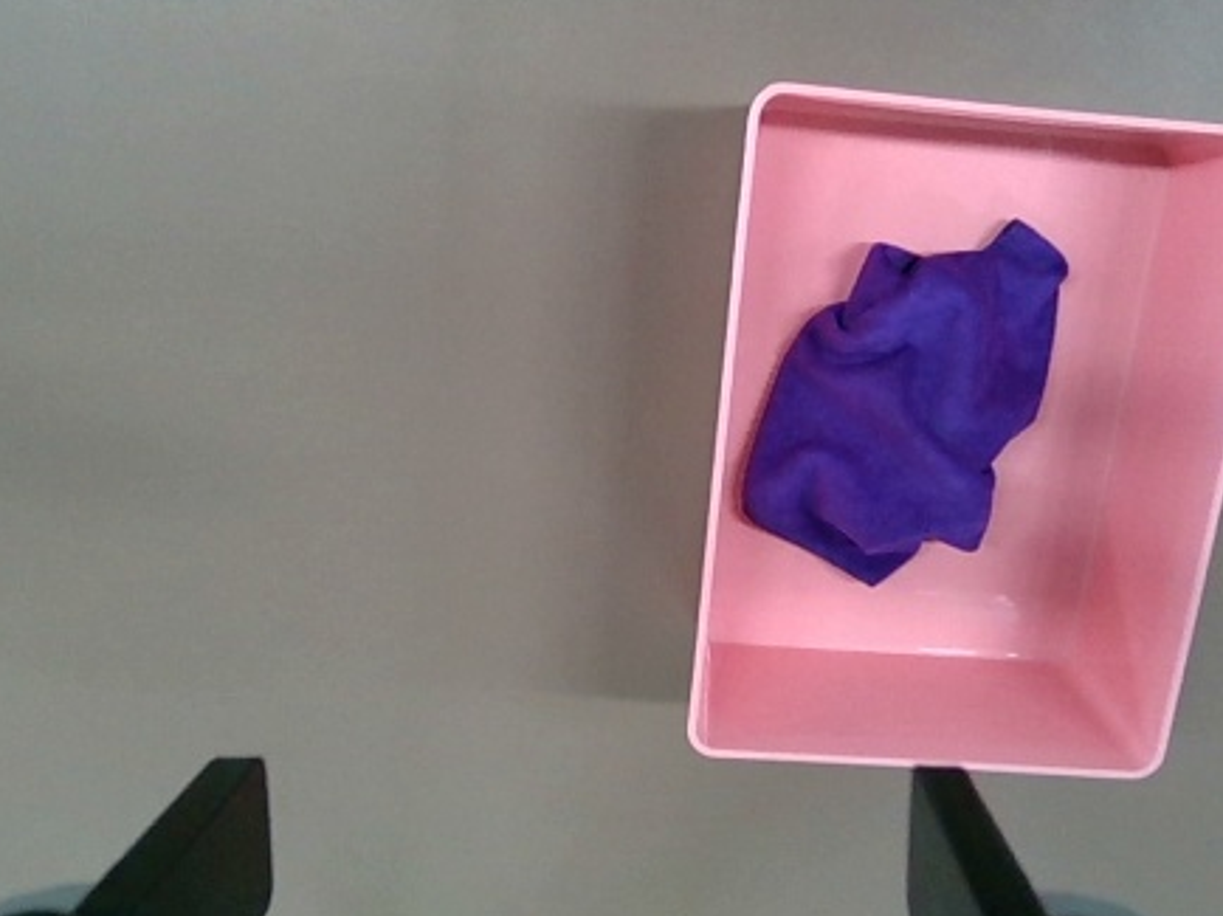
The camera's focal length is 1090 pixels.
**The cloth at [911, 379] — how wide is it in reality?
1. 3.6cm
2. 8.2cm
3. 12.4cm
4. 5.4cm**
3

